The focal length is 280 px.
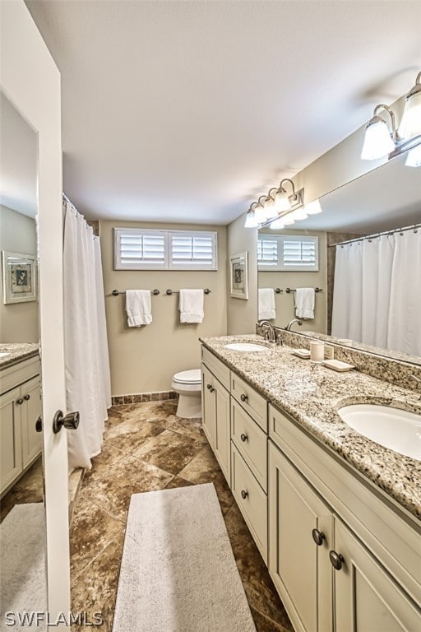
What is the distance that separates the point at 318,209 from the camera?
6.10 feet

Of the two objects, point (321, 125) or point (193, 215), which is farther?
point (193, 215)

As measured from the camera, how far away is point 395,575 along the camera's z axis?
1.86ft

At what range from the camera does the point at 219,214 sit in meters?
3.01

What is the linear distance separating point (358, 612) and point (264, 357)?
1194mm

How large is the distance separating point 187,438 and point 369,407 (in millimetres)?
1799

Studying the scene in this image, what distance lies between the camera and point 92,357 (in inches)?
89.5

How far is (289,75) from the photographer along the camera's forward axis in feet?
3.65

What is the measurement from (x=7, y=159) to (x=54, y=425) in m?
0.67

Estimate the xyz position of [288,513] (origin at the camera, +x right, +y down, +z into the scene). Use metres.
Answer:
(0.28, 0.70, 0.99)

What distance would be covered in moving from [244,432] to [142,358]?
2.16 m

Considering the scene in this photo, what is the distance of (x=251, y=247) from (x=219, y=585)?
244 cm

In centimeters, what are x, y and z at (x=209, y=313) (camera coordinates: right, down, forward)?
(-2, -4, 353)

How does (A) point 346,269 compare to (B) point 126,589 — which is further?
(A) point 346,269

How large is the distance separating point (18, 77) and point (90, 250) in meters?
1.90

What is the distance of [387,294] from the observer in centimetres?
140

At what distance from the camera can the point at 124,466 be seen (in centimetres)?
209

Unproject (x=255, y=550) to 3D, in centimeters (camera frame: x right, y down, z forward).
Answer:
(22, 117, 140)

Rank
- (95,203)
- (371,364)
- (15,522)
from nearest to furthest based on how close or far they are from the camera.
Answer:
(15,522)
(371,364)
(95,203)

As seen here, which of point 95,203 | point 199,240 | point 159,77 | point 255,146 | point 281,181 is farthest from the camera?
point 199,240

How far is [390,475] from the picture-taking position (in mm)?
602

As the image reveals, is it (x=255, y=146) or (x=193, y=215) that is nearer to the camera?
(x=255, y=146)

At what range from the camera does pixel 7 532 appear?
59 cm
